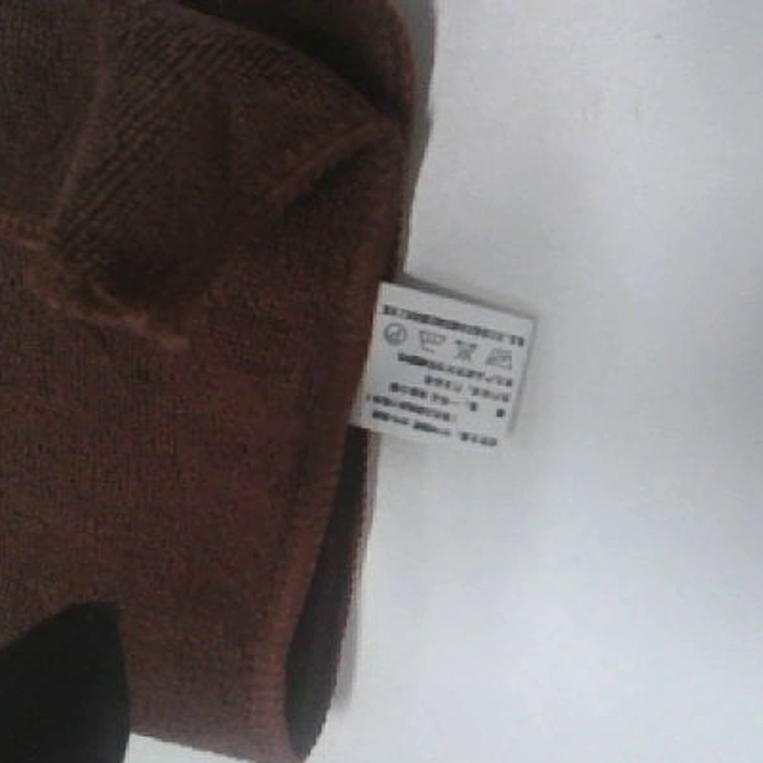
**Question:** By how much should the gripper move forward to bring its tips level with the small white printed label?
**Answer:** 52 mm.

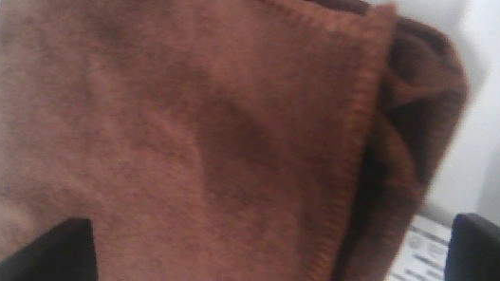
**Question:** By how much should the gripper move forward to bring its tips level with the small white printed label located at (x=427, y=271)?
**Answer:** 19 mm.

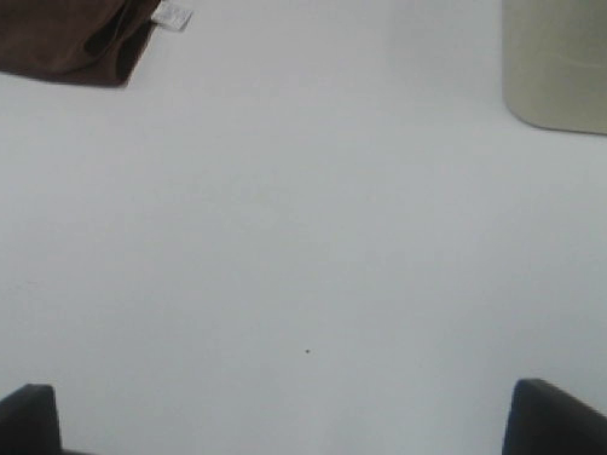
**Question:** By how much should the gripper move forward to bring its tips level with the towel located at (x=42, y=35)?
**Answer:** 401 mm.

